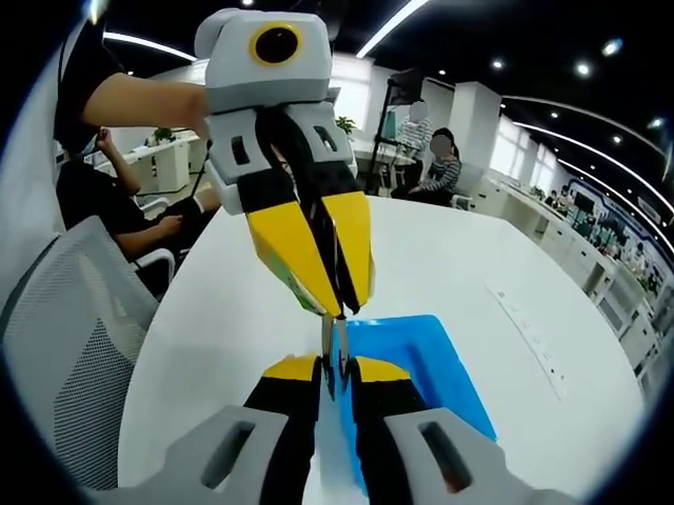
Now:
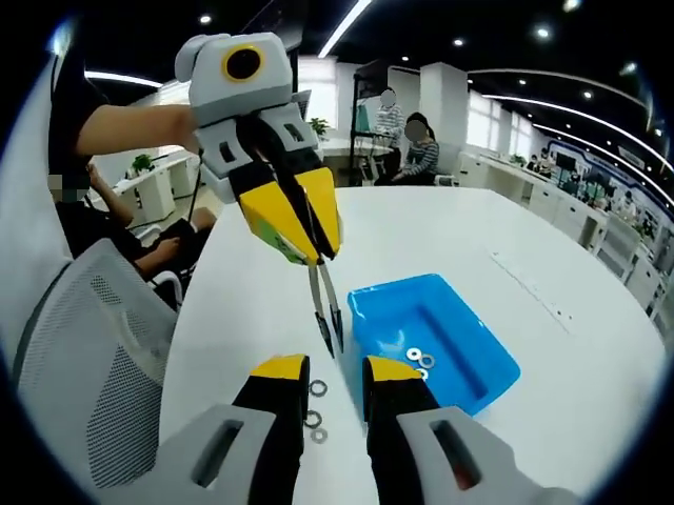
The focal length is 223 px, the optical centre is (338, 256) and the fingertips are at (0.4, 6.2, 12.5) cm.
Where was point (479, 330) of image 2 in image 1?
[464, 385]
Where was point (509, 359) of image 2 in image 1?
[487, 424]
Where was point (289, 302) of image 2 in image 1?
[282, 314]
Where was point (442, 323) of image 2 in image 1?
[430, 369]
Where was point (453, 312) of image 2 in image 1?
[442, 360]
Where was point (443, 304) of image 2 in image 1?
[435, 349]
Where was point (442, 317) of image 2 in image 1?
[431, 362]
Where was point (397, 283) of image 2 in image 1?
[395, 320]
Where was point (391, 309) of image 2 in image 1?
[383, 345]
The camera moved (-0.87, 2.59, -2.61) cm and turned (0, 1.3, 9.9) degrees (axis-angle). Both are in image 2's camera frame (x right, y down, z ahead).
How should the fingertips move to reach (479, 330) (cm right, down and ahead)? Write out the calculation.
Same point in image 1: (464, 385)
Lens distortion: too large to triangulate
Depth by eye ≈ 18.8 cm
Right of the camera ≈ 14.6 cm
Down from the camera ≈ 7.7 cm
From the fingertips = (right, down, depth) - fingertips = (14.6, 7.7, 18.8) - (0.4, 6.2, 12.5) = (14.2, 1.5, 6.3) cm
Would the fingertips close on that exact spot? no
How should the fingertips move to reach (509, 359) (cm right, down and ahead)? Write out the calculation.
Same point in image 1: (487, 424)
Lens distortion: too large to triangulate
Depth by eye ≈ 14.7 cm
Right of the camera ≈ 16.1 cm
Down from the camera ≈ 9.7 cm
From the fingertips = (right, down, depth) - fingertips = (16.1, 9.7, 14.7) - (0.4, 6.2, 12.5) = (15.7, 3.5, 2.2) cm
Would the fingertips close on that exact spot? no
